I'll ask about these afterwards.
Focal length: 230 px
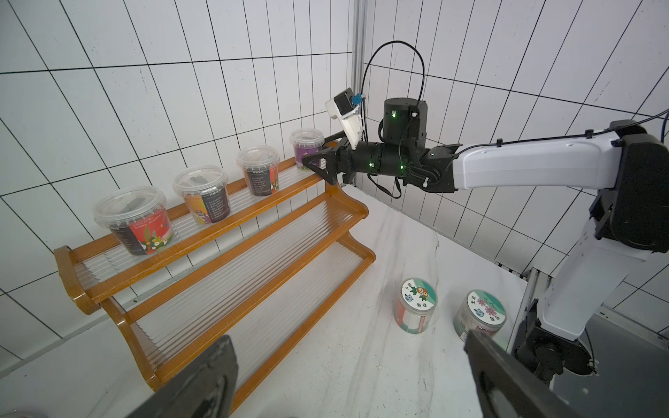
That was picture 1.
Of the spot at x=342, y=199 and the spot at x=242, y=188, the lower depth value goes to the spot at x=242, y=188.
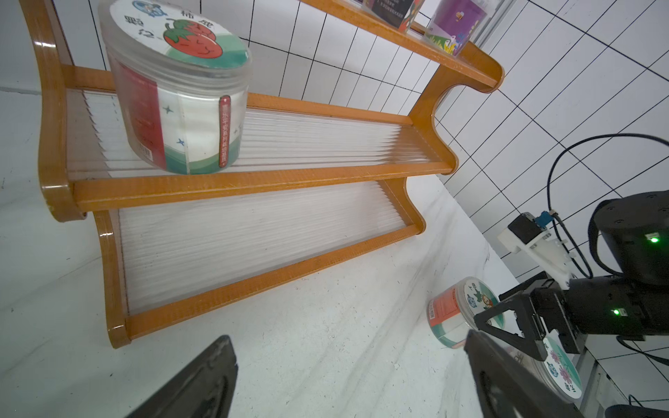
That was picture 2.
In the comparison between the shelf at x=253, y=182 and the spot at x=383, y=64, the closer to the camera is the shelf at x=253, y=182.
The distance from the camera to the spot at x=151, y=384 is 21.8 cm.
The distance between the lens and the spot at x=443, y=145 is 42.6 cm.
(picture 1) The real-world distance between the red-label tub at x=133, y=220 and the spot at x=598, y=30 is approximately 83.2 cm.
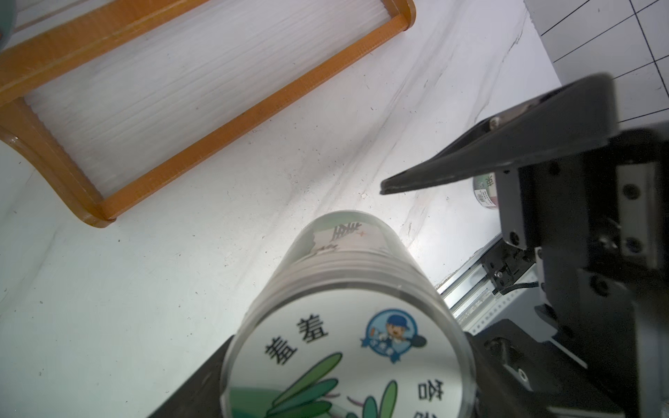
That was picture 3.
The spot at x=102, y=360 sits 27.7 cm from the camera.
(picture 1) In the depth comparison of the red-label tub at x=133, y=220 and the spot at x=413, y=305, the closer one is the red-label tub at x=133, y=220.
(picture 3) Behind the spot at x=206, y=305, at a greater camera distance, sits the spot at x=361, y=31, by 5.1 cm.
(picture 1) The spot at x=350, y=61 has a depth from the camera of 84.7 cm.
